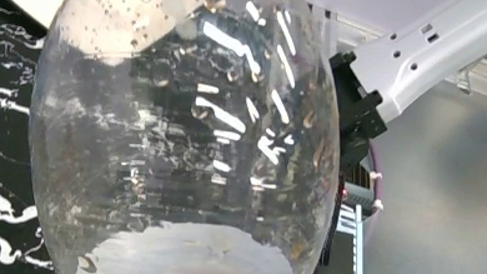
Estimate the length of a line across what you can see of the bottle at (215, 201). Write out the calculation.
Physical span: about 5.5 cm
Endpoints: (36, 201), (334, 201)
Span in pixels = 334 - 36 = 298 px
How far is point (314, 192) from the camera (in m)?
0.08
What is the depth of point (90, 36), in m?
0.08
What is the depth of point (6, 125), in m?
0.50
